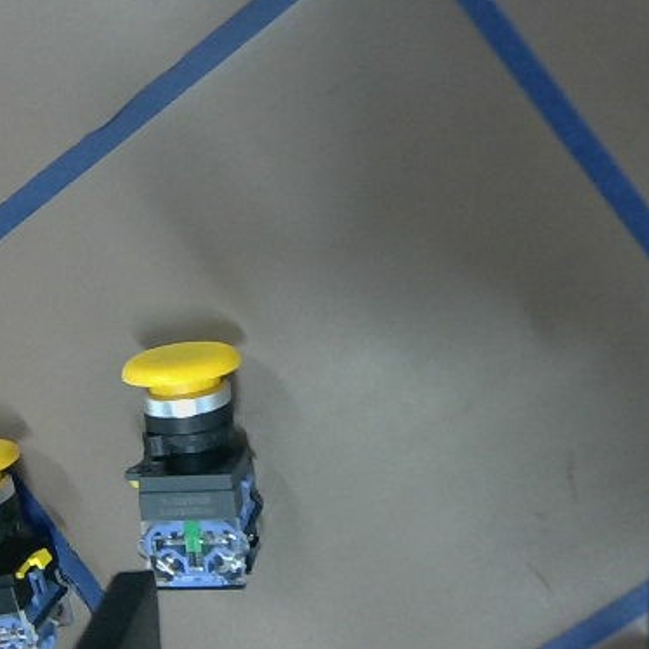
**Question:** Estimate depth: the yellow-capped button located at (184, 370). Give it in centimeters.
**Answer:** roughly 25.5 centimeters

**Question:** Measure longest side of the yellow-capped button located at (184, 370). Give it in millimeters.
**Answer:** roughly 38 millimeters

